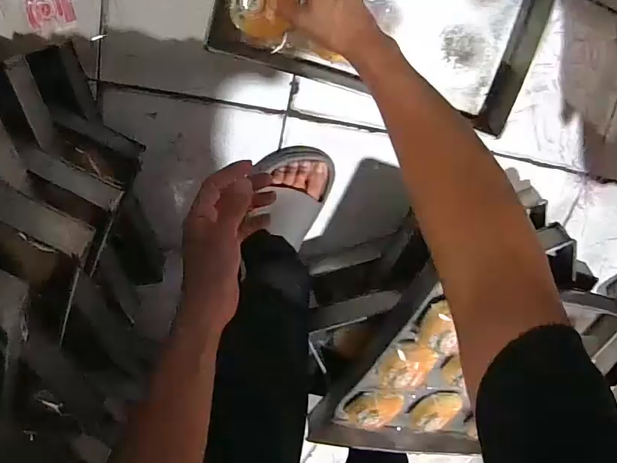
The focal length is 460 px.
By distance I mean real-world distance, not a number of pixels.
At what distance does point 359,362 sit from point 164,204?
1.382ft

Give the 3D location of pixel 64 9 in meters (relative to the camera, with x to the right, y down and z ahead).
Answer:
(-0.359, -0.324, 0.560)

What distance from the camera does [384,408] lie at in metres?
0.805

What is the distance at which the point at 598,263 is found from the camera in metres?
0.886

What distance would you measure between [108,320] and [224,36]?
42.9 cm

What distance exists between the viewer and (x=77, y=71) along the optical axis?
60.1cm

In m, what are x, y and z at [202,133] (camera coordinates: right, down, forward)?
(-0.164, -0.151, 0.696)

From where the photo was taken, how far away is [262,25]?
581mm

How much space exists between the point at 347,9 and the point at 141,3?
33.1cm

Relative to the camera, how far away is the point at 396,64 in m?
0.404

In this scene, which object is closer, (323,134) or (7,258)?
(7,258)

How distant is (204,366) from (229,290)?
2.91 inches

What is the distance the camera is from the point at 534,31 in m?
0.586

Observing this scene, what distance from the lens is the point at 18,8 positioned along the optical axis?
549mm

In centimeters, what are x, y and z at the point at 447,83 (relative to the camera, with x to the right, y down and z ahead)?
(21.9, -21.6, 66.0)

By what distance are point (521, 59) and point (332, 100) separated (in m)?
0.304

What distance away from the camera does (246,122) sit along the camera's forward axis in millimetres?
688

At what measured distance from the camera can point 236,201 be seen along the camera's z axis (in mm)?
425

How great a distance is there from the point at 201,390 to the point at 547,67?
0.682m
